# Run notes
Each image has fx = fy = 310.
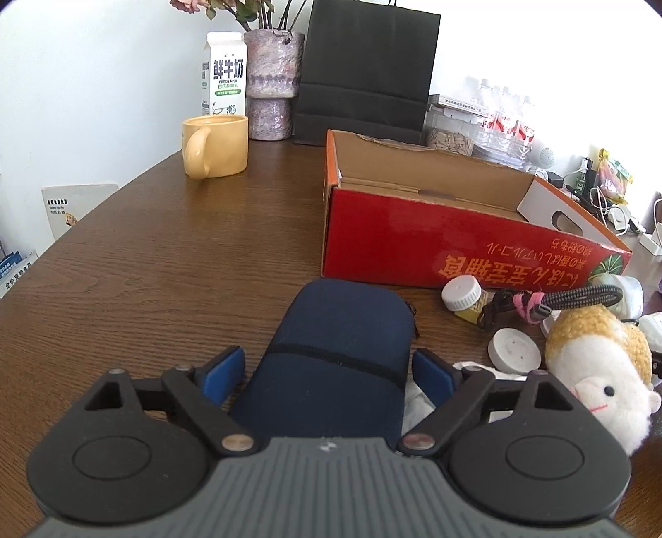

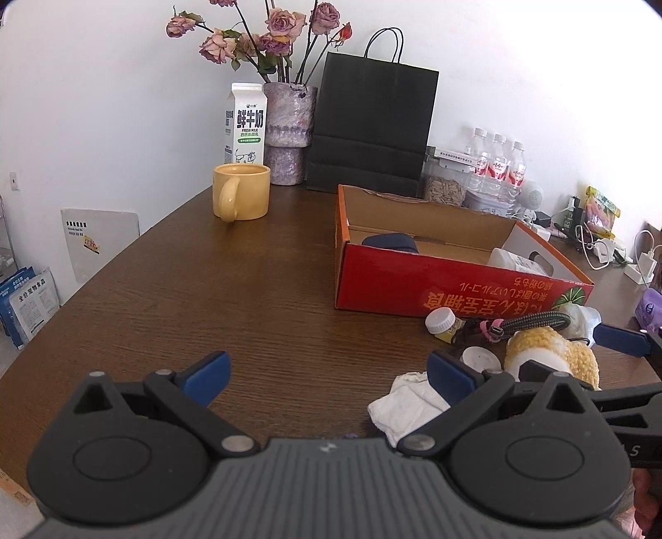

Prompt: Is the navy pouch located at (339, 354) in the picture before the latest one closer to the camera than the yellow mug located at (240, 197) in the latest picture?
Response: Yes.

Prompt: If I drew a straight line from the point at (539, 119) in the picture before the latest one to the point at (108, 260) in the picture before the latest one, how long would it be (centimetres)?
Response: 91.0

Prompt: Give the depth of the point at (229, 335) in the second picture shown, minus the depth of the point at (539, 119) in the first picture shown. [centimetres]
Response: -33.5

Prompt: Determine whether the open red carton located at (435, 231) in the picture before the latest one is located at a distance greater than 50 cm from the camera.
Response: No.

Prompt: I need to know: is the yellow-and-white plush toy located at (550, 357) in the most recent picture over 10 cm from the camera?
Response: Yes.

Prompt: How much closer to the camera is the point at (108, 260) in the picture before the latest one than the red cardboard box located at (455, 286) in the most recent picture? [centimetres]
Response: 6.2

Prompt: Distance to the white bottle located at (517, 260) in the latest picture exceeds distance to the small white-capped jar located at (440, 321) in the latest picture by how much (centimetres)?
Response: 9.5

